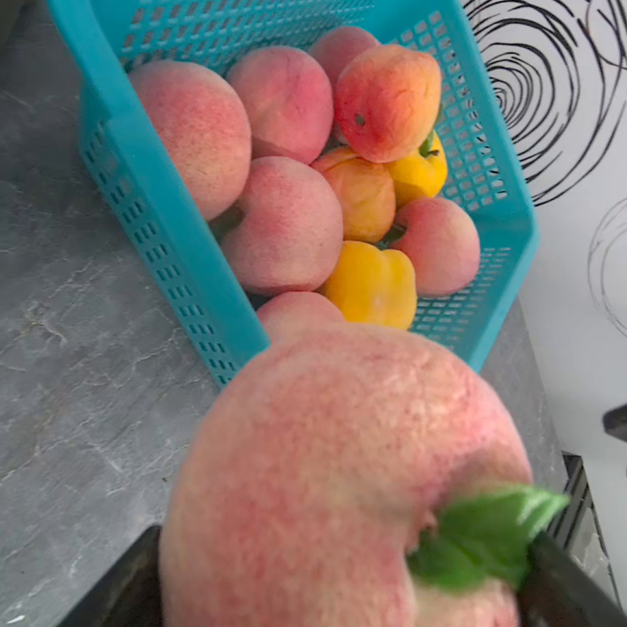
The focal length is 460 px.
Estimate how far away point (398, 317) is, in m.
0.31
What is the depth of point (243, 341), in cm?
17.3
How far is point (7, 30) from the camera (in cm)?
20.9
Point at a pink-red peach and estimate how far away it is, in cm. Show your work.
Position in the image: (285, 240)
Endpoints: (262, 294), (311, 168)
Apparent size = √((311 − 262)² + (294 − 168)²) = 135 px
Physical size ≈ 7.2 cm
Distance = focal length × physical size ÷ apparent size = 460 × 7.2 ÷ 135 = 24.5 cm
